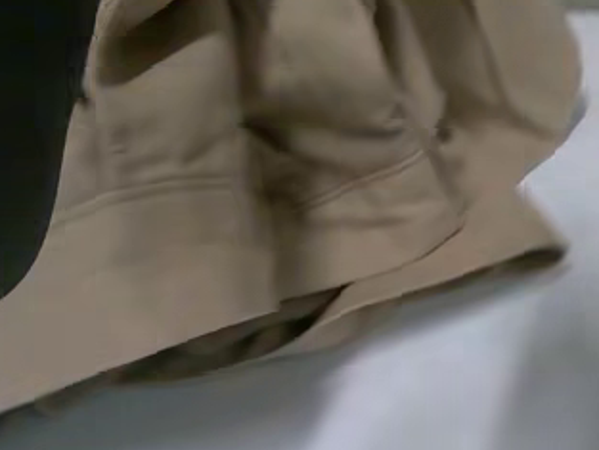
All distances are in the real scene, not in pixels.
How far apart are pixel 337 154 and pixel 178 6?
0.279 ft

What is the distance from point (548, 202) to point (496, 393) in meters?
0.130

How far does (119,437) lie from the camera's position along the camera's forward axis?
265mm

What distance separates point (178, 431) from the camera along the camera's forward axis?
0.263 meters

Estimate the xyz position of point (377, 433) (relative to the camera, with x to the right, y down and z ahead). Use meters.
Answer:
(0.026, 0.068, 0.244)

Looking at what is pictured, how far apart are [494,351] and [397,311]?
0.045 m

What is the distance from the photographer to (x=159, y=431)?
26.4 centimetres

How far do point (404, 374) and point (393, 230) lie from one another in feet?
0.230

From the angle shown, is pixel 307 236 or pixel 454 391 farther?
pixel 307 236

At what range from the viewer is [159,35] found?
0.957ft

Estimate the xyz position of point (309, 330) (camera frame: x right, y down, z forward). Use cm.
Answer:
(0.4, 4.0, 28.8)

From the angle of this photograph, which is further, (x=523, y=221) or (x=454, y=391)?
(x=523, y=221)

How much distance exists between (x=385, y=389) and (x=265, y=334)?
2.24 inches

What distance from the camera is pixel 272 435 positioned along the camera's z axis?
25.2 cm

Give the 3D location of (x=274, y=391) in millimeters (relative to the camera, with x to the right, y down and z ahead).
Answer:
(-8, 59, 271)

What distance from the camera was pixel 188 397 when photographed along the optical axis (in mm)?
276

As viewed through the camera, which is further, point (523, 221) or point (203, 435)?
point (523, 221)

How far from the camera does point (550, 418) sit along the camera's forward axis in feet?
0.774

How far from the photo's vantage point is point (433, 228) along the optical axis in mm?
313

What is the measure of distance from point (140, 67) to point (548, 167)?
20.8 centimetres

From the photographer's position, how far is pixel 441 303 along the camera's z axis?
11.61 inches
